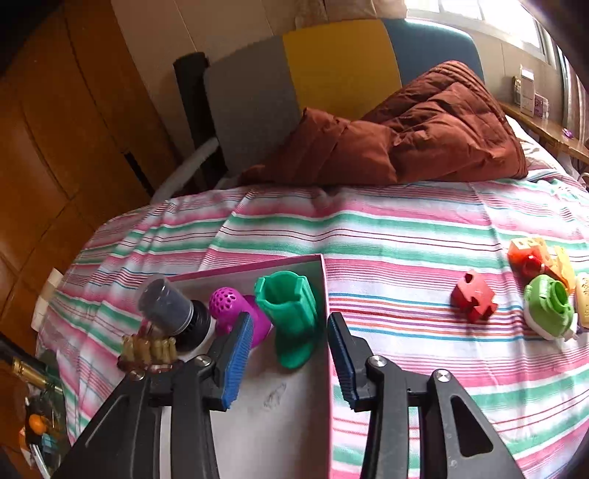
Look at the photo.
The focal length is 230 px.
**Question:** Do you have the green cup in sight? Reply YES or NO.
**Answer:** YES.

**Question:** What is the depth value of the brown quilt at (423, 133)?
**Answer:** 23.9 cm.

